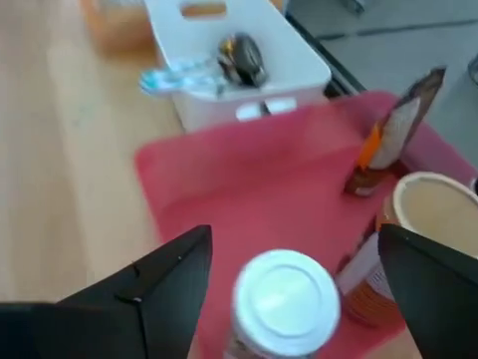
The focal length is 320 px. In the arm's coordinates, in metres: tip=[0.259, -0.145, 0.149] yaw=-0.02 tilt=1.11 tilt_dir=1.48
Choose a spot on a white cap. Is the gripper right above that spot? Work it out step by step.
White cap: at (285, 293)
Spot straight below the gripper: (276, 286)
Gap right in the picture ≈ 0.004 m
Gap up in the picture ≈ -0.004 m
Picture right, in the arm's axes = (cos(yaw), sin(yaw)) = (cos(-0.02), sin(-0.02)) = (1.000, -0.020)
Picture up, in the arm's axes = (-sin(yaw), cos(yaw)) = (0.020, 1.000)
Move = gap right × picture right + gap up × picture up = 0.004 × (1.000, -0.020) + (-0.004) × (0.020, 1.000) = (0.004, -0.004) m
Goal = tip + move = (0.259, -0.145) + (0.004, -0.004) = (0.263, -0.149) m
Length of the move = √(0.004² + (-0.004)²) = 0.006 m
Lined up (within 0.02 m)? 0.006 < 0.02, so yes
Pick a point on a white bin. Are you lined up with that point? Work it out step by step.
White bin: at (189, 36)
Spot straight below the gripper: (276, 286)
Gap right in the picture ≈ -0.090 m
Gap up in the picture ≈ 0.338 m
Picture right, in the arm's axes = (cos(yaw), sin(yaw)) = (cos(-0.02), sin(-0.02)) = (1.000, -0.020)
Picture up, in the arm's axes = (-sin(yaw), cos(yaw)) = (0.020, 1.000)
Move = gap right × picture right + gap up × picture up = -0.090 × (1.000, -0.020) + 0.338 × (0.020, 1.000) = (-0.083, 0.340) m
Goal = tip + move = (0.259, -0.145) + (-0.083, 0.340) = (0.176, 0.195) m
Length of the move = √((-0.083)² + 0.340²) = 0.350 m
Lined up (within 0.02 m)? 0.350 ≥ 0.02, so no
